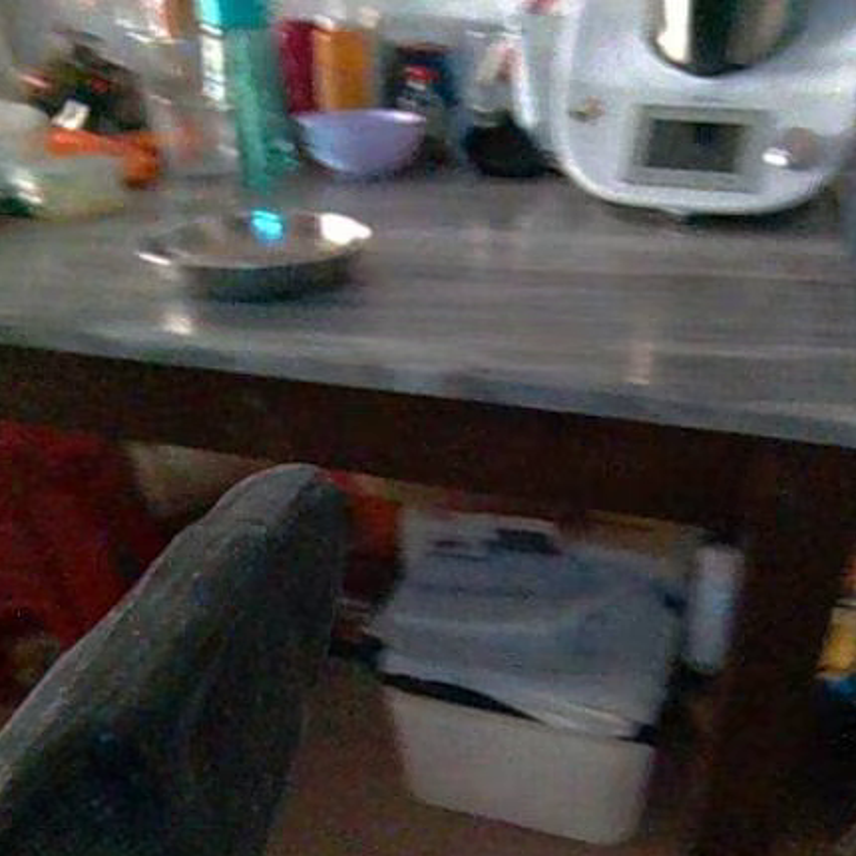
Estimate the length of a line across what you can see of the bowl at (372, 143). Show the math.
Actual size ≈ 12.2 cm
Edge pixels: (305, 143), (419, 143)
Size in the image = 419 - 305 = 114 px
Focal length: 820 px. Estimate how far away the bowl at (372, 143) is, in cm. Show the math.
Distance from the camera = focal length * actual size / size in the image = 820 * 12.2 / 114 = 87.8 cm
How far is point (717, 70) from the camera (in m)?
0.73
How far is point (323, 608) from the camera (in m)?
0.09
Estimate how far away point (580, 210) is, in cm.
77.9
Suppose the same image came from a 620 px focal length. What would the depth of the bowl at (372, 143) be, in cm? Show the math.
Distance from the camera = focal length * actual size / size in the image = 620 * 12.2 / 114 = 66.4 cm
